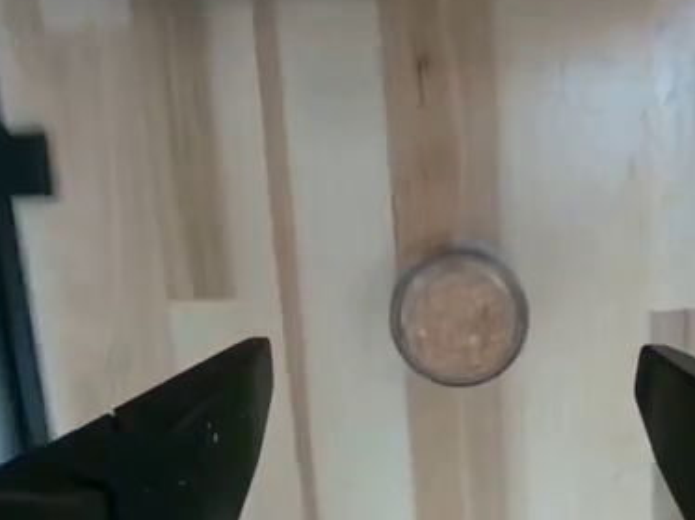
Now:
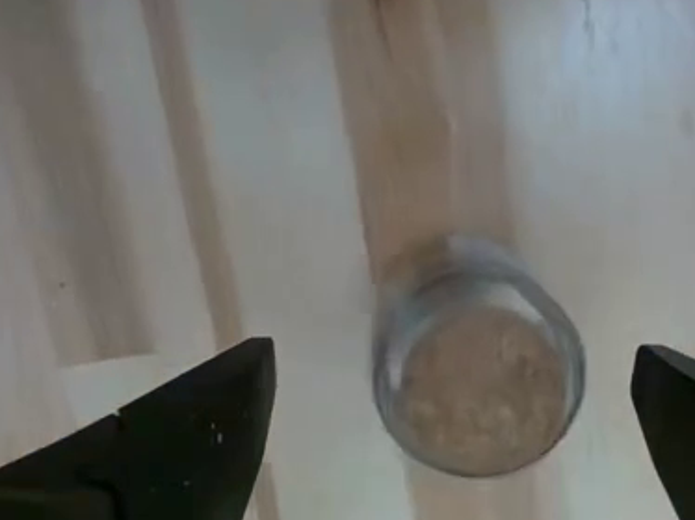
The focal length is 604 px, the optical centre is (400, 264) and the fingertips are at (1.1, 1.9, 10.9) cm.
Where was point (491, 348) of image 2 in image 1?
[466, 296]
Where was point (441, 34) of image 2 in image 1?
[460, 92]
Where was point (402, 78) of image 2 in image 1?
[430, 121]
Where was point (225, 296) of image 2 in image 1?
[289, 261]
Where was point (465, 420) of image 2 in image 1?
[447, 342]
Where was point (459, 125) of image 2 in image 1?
[467, 156]
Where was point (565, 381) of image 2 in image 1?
[513, 325]
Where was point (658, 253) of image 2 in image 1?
[605, 260]
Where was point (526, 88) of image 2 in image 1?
[518, 134]
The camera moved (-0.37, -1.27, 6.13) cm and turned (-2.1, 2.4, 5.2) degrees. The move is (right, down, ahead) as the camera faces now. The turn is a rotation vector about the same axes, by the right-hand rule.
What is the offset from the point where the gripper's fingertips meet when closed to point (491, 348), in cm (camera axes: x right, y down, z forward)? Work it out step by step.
Same point in image 1: (466, 296)
Lens distortion: small
Without the rotation = (466, 296) rotated by (2.1, -2.4, -5.2) degrees = (442, 269)
Parallax in y = 269 - 348 = -79 px
Pixels from centre = 269 - 264 = 5 px
Depth = (focal length × move down - pixels from centre × move ahead) / parallax = (604 × (-1.27) - 5 × 6.13) / (-79) = (-767.08 - 30.65) / (-79) = -797.73 / (-79) = 10.1 cm
Right of the camera = (x - centre x) × depth / focal length = (491 - 400) × 10.1 / 604 = 1.5 cm
Down from the camera = (y - centre y) × depth / focal length = (348 - 264) × 10.1 / 604 = 1.4 cm
Offset = (right, down, depth) - fingertips = (1.5, 1.4, 10.1) - (1.1, 1.9, 10.9) = (0.4, -0.5, -0.8) cm
Between the fingers? yes
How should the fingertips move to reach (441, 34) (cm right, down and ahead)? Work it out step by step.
Same point in image 1: (460, 92)
Lens distortion: small
Without the rotation = (460, 92) rotated by (2.1, -2.4, -5.2) degrees = (418, 65)
Parallax in y = 65 - 34 = 31 px
Pixels from centre = 65 - 264 = -199 px
Depth = (focal length × move down - pixels from centre × move ahead) / parallax = (604 × (-1.27) - (-199) × 6.13) / 31 = (-767.08 - (-1219.87)) / 31 = 452.79 / 31 = 14.6 cm
Right of the camera = (x - centre x) × depth / focal length = (441 - 400) × 14.6 / 604 = 1.0 cm
Down from the camera = (y - centre y) × depth / focal length = (34 - 264) × 14.6 / 604 = -5.6 cm
Offset = (right, down, depth) - fingertips = (1.0, -5.6, 14.6) - (1.1, 1.9, 10.9) = (-0.1, -7.5, 3.7) cm
Between the fingers? no
